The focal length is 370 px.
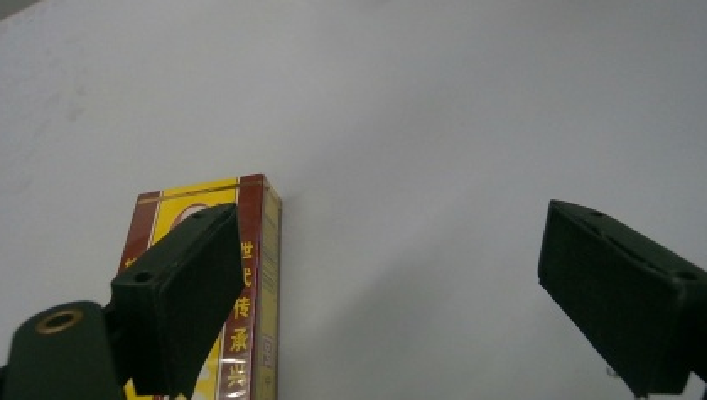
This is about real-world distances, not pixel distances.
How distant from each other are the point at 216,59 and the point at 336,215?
14.8 cm

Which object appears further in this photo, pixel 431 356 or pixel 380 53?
pixel 380 53

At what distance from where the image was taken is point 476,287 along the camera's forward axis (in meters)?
0.140

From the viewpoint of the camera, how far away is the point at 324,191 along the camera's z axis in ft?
0.568

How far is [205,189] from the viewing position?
0.510ft

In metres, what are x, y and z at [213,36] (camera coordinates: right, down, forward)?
(-0.098, -0.115, 0.253)

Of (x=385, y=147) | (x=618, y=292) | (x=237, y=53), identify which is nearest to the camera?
(x=618, y=292)

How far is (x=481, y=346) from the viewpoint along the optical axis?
0.424ft

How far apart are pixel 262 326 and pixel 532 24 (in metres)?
0.212

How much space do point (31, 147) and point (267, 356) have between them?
0.216 m

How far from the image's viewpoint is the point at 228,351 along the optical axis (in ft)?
0.393

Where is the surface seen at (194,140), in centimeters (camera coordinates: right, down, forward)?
(-8.9, -3.3, 20.5)

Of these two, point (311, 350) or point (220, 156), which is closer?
point (311, 350)

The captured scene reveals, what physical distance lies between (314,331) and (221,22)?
0.229 metres

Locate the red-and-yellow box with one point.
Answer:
[250,282]

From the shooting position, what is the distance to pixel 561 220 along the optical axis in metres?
0.086

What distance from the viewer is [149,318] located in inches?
2.39

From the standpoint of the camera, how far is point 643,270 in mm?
64
